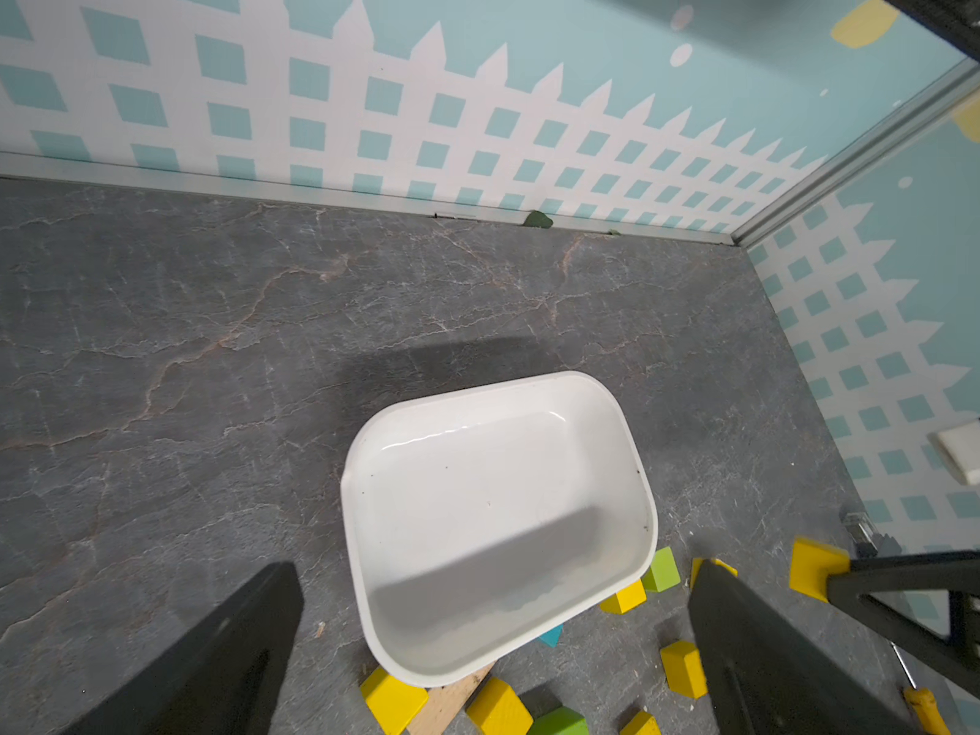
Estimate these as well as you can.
How far is the tub at (356, 484) from where the fingertips are?
(1) 95.4 centimetres
(2) 56.6 centimetres
(3) 19.9 centimetres
(4) 33.5 centimetres
(3)
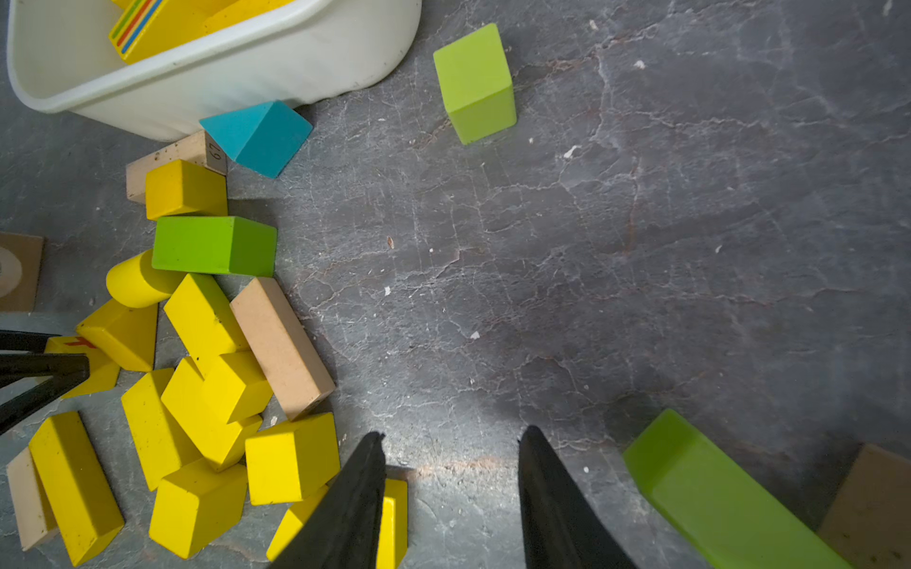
How far is the loose yellow building blocks at (207, 321) from where the fingertips are?
(1) 27.6 centimetres
(2) 17.4 centimetres
(2)
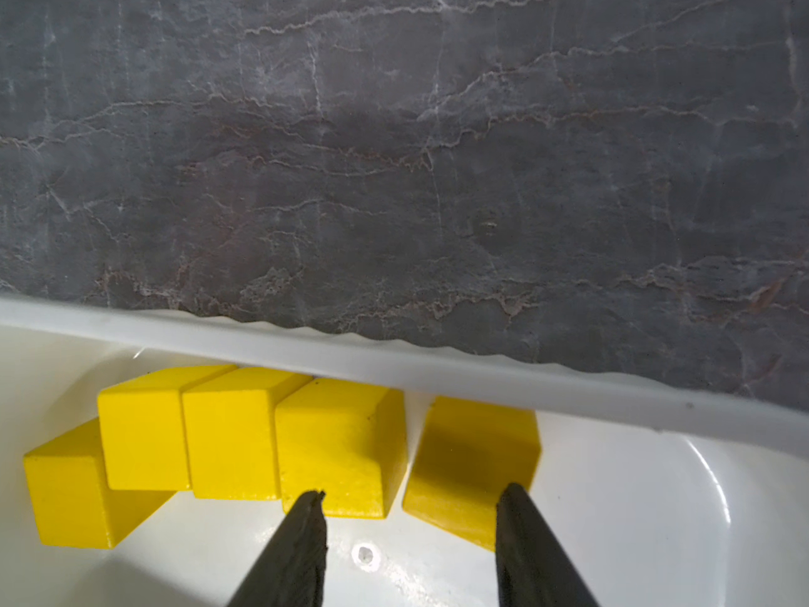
How far is the yellow blocks at (230, 441) from where the fingertips are?
(1) 6.0 centimetres
(2) 3.4 centimetres
(1)
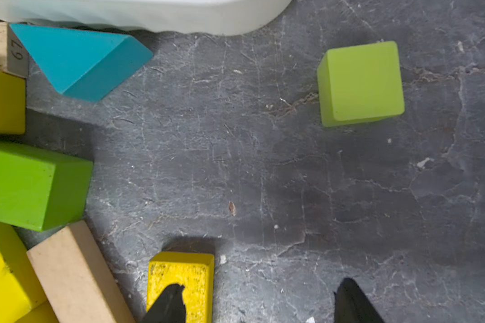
How far is the long yellow bar at (200, 276) from where the fingertips are?
(1) 9.3 centimetres
(2) 5.7 centimetres
(2)
